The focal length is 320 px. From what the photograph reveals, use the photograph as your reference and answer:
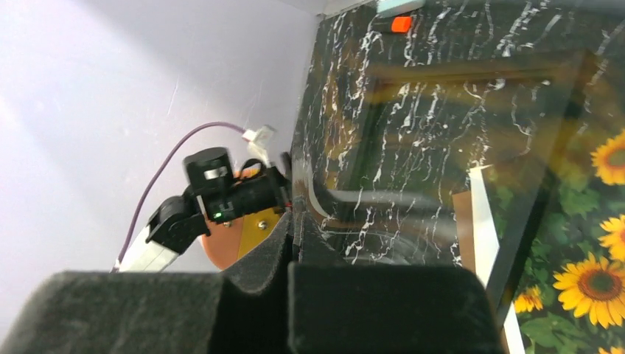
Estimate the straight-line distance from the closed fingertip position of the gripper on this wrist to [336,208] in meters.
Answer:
0.55

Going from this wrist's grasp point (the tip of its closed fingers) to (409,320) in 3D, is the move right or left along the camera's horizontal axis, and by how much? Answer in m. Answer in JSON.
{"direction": "right", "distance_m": 0.017}

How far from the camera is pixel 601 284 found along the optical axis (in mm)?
300

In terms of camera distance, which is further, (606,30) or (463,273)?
(606,30)

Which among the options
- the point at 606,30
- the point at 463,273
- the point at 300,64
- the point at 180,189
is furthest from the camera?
the point at 300,64

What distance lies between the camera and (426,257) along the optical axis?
0.47 metres

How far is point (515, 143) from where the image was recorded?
1.270 ft

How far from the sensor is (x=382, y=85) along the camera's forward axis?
616mm

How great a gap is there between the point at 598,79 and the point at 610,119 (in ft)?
0.15

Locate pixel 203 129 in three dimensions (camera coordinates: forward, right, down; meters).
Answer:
(0.828, -0.286, -0.132)

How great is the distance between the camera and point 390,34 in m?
0.62

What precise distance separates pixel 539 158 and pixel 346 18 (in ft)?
1.86

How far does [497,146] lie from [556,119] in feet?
0.23

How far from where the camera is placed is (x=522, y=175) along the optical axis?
1.222 feet

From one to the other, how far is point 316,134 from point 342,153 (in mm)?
131

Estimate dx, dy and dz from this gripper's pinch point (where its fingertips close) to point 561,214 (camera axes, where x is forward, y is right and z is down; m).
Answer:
(0.184, 0.271, 0.018)

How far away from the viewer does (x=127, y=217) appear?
30.87 inches

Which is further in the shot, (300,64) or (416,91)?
(300,64)

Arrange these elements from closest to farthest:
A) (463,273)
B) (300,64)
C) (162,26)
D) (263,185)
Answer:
(463,273)
(263,185)
(162,26)
(300,64)

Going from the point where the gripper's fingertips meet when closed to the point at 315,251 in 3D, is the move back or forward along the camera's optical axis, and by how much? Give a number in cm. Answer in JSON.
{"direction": "back", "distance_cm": 5.8}

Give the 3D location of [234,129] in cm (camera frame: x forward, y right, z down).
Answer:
(86.5, -21.4, -13.7)

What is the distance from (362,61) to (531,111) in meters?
0.39

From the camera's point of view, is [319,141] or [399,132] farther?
[319,141]

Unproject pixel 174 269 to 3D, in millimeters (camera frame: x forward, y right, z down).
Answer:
(864, -377, 242)

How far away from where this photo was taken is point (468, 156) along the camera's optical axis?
43.9 cm

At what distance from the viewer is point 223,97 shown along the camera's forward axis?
0.84 meters

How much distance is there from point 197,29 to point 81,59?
0.858ft
